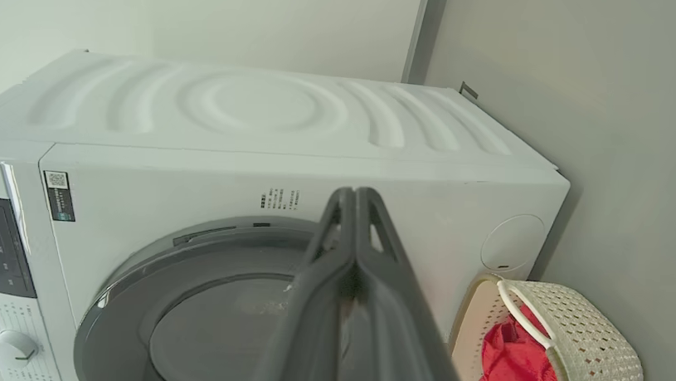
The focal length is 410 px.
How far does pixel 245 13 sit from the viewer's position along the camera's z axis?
78.4cm

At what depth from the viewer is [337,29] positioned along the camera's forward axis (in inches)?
32.48

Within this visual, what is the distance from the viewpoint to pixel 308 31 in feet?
2.68

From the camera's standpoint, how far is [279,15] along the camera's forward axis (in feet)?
2.60
